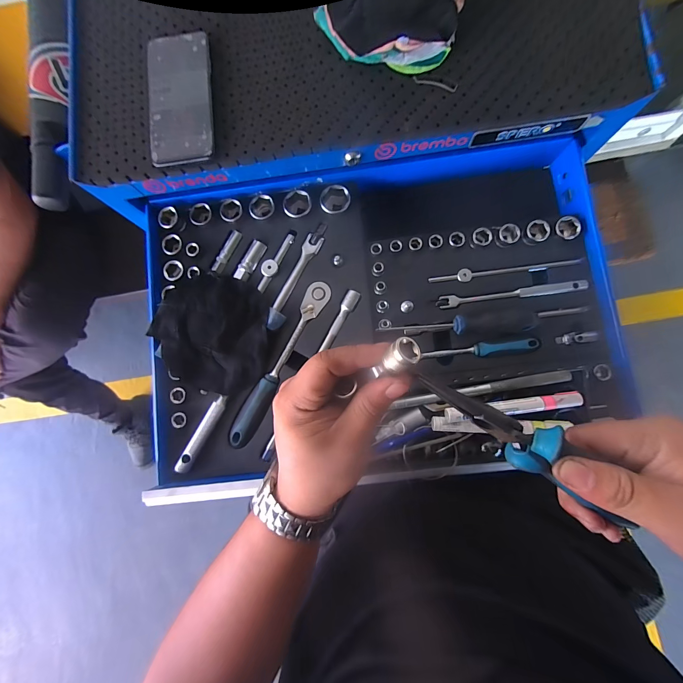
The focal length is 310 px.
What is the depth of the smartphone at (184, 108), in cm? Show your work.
Opposite edges: (177, 34), (184, 164)
Real size across the view ≈ 15.4 cm
Size in the image = √((184 − 177)² + (164 − 34)²) = 130 px
Distance from the camera = focal length × real size ÷ size in the image = 310 × 15.4 ÷ 130 = 36.7 cm
